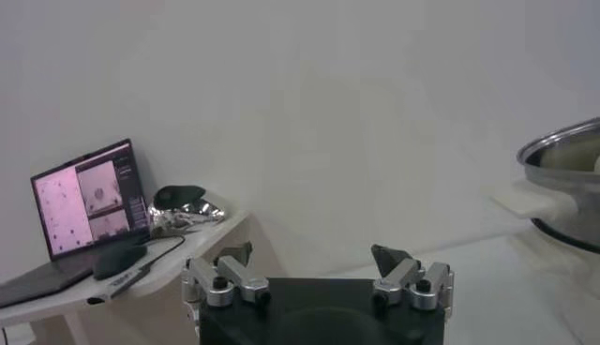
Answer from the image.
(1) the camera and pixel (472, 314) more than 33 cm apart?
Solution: Yes
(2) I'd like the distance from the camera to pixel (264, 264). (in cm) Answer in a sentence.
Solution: Along the camera's viewing axis, pixel (264, 264) is 78.6 cm out.
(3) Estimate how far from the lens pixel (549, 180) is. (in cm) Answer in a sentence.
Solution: Pixel (549, 180) lies at roughly 29.2 cm from the camera.
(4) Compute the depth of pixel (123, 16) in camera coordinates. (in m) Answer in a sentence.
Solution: The distance from the camera to pixel (123, 16) is 0.771 m.
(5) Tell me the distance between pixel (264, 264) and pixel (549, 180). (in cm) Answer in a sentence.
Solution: As the crow flies, pixel (264, 264) to pixel (549, 180) is 63.6 cm.
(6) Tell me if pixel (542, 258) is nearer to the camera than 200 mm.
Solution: No
